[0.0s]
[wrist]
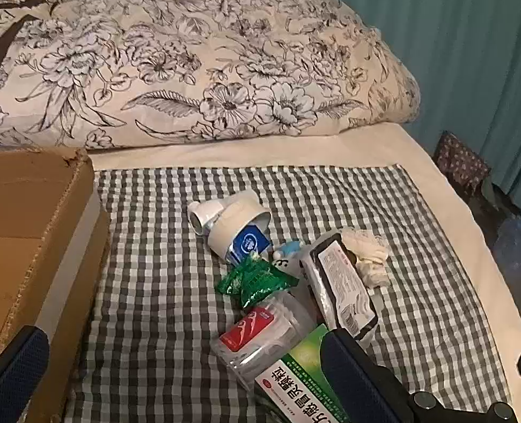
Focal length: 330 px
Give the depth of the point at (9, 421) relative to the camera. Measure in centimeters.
5.3 cm.

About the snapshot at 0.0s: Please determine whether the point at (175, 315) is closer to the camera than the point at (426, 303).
Yes.

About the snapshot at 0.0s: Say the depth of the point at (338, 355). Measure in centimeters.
9.4 cm.

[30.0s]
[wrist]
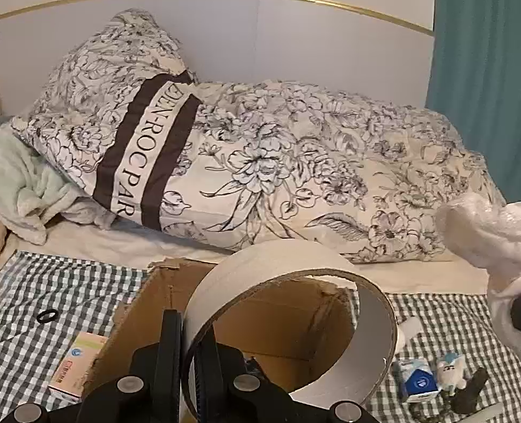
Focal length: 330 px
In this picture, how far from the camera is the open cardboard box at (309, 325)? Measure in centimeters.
39.3 cm.

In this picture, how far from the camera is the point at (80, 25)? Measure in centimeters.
106.6 cm.

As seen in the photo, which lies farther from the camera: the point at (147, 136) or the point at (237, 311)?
The point at (147, 136).

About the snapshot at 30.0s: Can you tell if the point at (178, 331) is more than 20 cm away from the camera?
No.

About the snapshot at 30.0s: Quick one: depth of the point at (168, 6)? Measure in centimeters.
105.9 cm.

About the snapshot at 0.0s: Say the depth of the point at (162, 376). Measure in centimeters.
28.6 cm.

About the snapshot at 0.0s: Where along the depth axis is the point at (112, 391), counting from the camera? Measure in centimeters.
26.2 cm.

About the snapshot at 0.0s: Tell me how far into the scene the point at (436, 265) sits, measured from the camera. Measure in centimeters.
44.1 cm.

